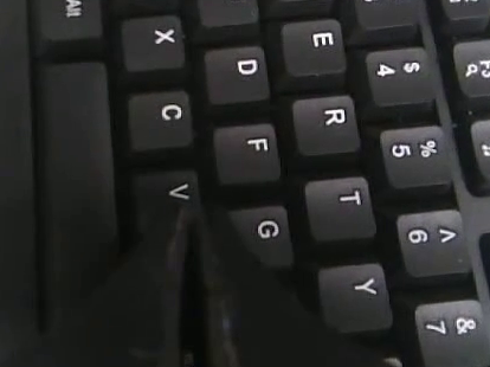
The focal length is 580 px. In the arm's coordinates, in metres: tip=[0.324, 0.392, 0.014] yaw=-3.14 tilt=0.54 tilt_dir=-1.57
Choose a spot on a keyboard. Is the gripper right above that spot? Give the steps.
Keyboard: pixel (294, 43)
Going straight down, the gripper lands at: (190, 275)
Offset right in the picture ≈ 0.024 m
Offset up in the picture ≈ 0.054 m
Picture right, in the arm's axes = (cos(yaw), sin(yaw)) = (cos(-3.14), sin(-3.14)) = (-1.000, -0.002)
Picture up, in the arm's axes = (-sin(yaw), cos(yaw)) = (0.002, -1.000)
Move = offset right * picture right + offset up * picture up = 0.024 * (-1.000, -0.002) + 0.054 * (0.002, -1.000) = (-0.024, -0.054) m
New position = tip + move = (0.324, 0.392) + (-0.024, -0.054) = (0.300, 0.338) m
Length of the move = sqrt((-0.024)^2 + (-0.054)^2) = 0.059 m
Lined up (within 0.02 m)? 0.059 >= 0.02, so no
